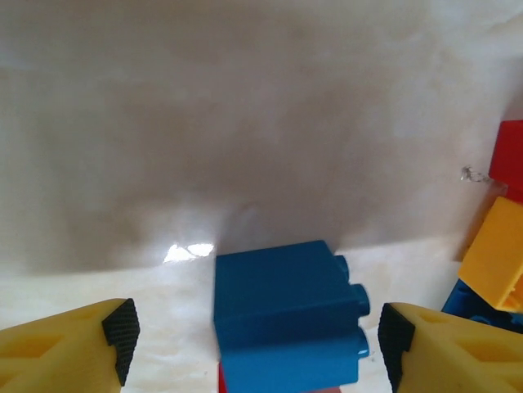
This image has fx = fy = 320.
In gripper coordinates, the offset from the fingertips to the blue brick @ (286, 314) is 7 millimetres to the right, 10 millimetres up and 9 millimetres back.
